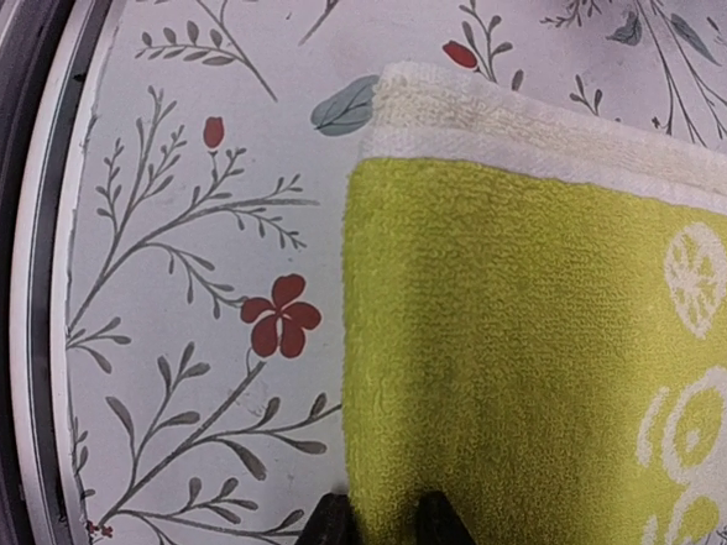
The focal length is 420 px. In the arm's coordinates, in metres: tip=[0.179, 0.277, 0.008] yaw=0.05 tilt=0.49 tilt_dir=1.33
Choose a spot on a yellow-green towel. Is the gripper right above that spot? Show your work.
Yellow-green towel: pixel (556, 278)
Spot straight below the gripper: (382, 508)
Gap right in the picture ≈ 0.042 m
Gap up in the picture ≈ 0.055 m
Picture right, in the arm's axes = (cos(yaw), sin(yaw)) = (cos(0.05), sin(0.05)) = (0.999, 0.050)
Picture up, in the arm's axes = (-sin(yaw), cos(yaw)) = (-0.050, 0.999)
Move = gap right × picture right + gap up × picture up = 0.042 × (0.999, 0.050) + 0.055 × (-0.050, 0.999) = (0.039, 0.057) m
Target = tip + move = (0.179, 0.277) + (0.039, 0.057) = (0.218, 0.334) m
Distance to move = √(0.039² + 0.057²) = 0.069 m
Lined up (within 0.02 m)? 0.069 ≥ 0.02, so no
